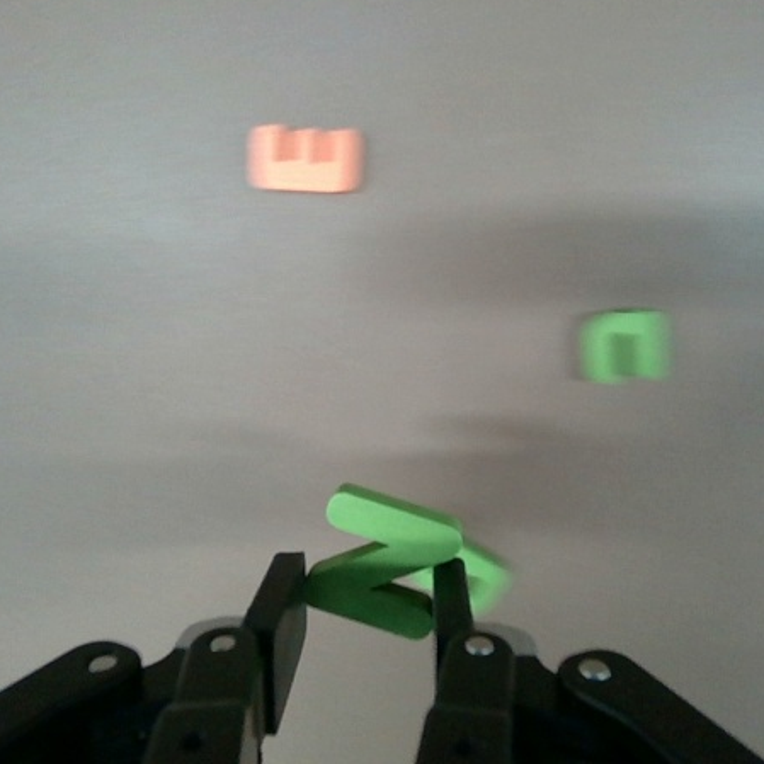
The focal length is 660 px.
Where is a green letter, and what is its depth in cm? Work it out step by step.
Pixel: (378, 564)
Edges: (363, 622), (403, 500)
Size in pixels = √((403 − 363)² + (622 − 500)²) = 128 px
True size ≈ 3.0 cm
Distance = focal length × true size / size in pixels = 660 × 3.0 / 128 = 15.5 cm
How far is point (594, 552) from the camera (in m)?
0.240
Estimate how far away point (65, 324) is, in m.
0.230
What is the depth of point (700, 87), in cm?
20.9
